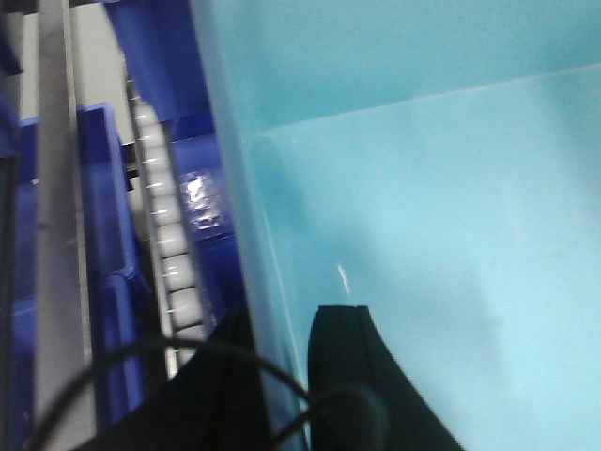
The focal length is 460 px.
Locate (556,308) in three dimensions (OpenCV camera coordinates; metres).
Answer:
(0.118, 0.046, 0.207)

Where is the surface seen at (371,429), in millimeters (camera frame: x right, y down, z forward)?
(12, 34, 71)

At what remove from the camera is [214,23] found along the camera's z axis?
0.447 ft

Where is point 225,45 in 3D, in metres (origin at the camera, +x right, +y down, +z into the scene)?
(-0.024, -0.060, 0.175)

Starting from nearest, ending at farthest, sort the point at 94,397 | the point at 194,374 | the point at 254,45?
1. the point at 194,374
2. the point at 254,45
3. the point at 94,397

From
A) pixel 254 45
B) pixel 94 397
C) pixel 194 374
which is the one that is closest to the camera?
pixel 194 374

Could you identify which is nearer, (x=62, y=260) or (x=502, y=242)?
(x=502, y=242)

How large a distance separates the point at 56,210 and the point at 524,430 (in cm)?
38.1

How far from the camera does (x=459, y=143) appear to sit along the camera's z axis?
0.226 meters

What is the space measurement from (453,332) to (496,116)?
0.354 feet

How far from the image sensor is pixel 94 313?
368mm

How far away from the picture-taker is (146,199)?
492 mm

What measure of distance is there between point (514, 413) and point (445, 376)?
0.104 ft

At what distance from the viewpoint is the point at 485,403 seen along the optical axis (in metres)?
0.213

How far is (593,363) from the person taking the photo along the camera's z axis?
8.02 inches

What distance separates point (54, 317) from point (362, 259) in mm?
255

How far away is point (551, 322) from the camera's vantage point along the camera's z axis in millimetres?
208

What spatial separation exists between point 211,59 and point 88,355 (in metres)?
0.298

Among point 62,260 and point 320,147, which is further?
point 62,260

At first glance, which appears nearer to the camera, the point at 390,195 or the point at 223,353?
the point at 223,353

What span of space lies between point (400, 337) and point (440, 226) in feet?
0.188

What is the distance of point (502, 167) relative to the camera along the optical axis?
0.217 metres

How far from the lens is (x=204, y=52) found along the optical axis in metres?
0.127
